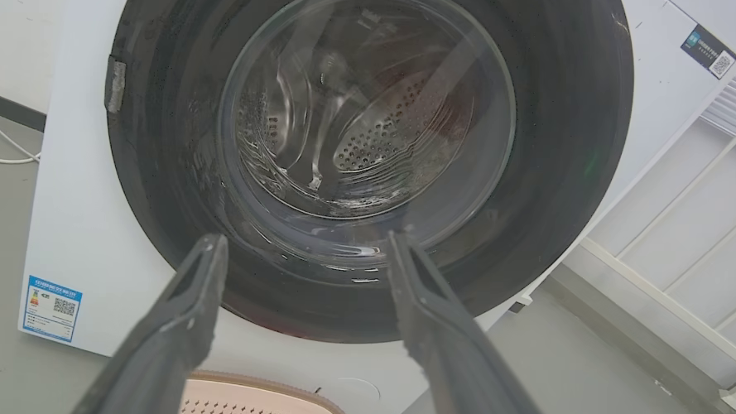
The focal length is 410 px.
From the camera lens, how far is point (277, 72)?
1.379ft

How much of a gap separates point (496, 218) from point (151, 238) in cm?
38.0

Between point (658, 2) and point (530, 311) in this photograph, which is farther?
point (530, 311)

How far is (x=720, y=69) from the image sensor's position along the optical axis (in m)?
0.449

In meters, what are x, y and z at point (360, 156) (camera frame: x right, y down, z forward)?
(-0.011, -0.061, 0.496)

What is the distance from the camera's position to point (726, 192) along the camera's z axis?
5.034 ft

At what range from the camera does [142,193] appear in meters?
0.393

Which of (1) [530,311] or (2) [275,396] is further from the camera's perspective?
(1) [530,311]

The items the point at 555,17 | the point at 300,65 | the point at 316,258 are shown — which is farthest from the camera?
the point at 316,258

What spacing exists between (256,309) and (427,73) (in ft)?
1.092

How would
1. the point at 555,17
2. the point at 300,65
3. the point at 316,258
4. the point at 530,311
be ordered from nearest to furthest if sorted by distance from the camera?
the point at 555,17 → the point at 300,65 → the point at 316,258 → the point at 530,311

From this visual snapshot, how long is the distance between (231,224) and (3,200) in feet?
2.042

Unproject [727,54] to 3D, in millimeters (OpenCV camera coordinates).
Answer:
(359, -153, 442)

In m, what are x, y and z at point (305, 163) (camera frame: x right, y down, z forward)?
(-0.076, -0.052, 0.486)

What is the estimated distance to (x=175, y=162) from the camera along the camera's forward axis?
39.4 centimetres

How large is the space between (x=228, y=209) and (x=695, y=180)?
1.755 meters

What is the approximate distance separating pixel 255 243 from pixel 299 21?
0.803ft

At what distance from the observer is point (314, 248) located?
0.503 meters

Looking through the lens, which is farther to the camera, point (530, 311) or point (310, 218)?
point (530, 311)

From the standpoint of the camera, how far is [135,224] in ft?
1.461

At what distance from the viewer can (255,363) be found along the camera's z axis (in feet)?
1.921

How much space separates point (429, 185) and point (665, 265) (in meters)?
1.580

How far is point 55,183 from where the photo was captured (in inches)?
16.13
